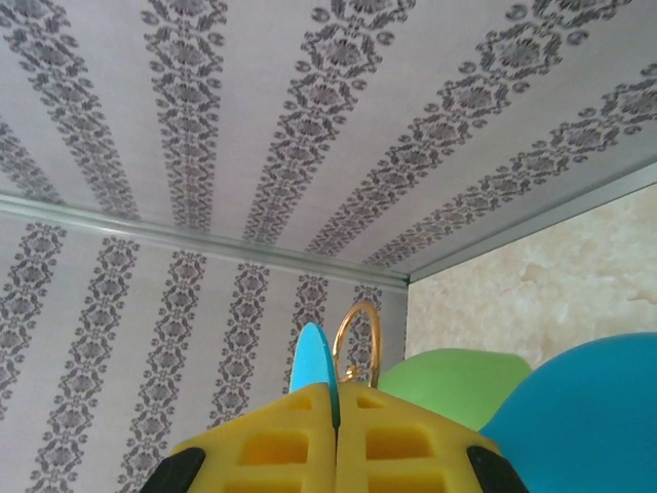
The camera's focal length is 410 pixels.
Input: Report the depth value at the surface at x=440, y=300. (Unit: cm) Roughly is fine.
Output: 76 centimetres, roughly.
Input: Along the viewing direction, how far away is the surface at x=547, y=127 in cm? Roughly is fine.
Output: Estimated at 41 centimetres.
Input: How far away from the viewer does the surface at x=495, y=97 sit in cm? Roughly is fine.
Output: That's 38 centimetres.
Input: Compare the depth of the surface at x=191, y=319 and the surface at x=471, y=183; which is closer to the camera?
Output: The surface at x=471, y=183 is in front.
Input: Let me check the distance from the surface at x=547, y=127 to the surface at x=495, y=97. (Unit: cm) Roughly is fine.
Output: Approximately 8 centimetres.
Input: Say the depth of the surface at x=372, y=211. (Unit: cm) Roughly is fine.
Output: 65 centimetres, roughly.
